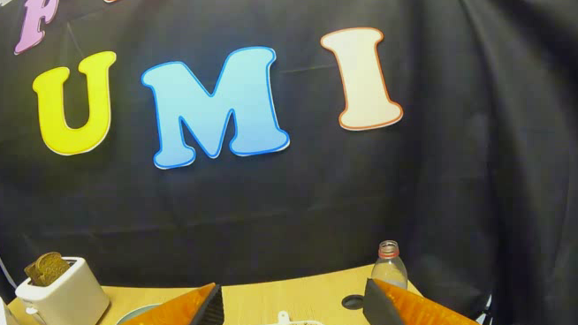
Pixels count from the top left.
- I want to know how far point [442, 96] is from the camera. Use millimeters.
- 674 mm
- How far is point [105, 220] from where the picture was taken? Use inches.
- 26 in
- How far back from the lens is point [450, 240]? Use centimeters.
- 68 cm
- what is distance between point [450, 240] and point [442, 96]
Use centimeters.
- 46 cm
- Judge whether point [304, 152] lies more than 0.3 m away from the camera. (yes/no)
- yes
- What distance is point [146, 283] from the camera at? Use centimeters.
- 70 cm
